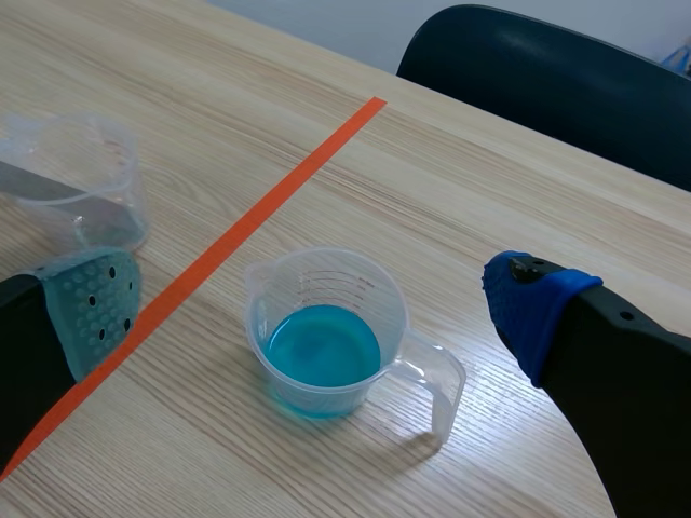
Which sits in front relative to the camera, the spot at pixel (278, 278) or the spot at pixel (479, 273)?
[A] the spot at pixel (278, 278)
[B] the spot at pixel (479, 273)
[A] the spot at pixel (278, 278)
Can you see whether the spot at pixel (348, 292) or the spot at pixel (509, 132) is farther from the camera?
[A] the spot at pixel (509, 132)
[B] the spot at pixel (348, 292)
[A] the spot at pixel (509, 132)
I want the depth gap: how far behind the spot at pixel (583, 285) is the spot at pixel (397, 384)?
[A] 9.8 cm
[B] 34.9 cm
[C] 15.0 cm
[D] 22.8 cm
[D] 22.8 cm
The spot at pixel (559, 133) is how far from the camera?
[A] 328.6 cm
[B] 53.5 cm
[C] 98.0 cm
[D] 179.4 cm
[B] 53.5 cm
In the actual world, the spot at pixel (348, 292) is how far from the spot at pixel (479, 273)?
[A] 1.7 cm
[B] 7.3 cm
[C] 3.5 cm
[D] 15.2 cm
[D] 15.2 cm
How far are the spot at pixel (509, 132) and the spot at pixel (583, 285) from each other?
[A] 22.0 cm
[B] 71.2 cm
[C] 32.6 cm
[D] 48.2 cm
[D] 48.2 cm
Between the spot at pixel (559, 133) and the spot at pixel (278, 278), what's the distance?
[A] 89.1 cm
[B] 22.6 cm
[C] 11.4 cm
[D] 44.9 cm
[D] 44.9 cm
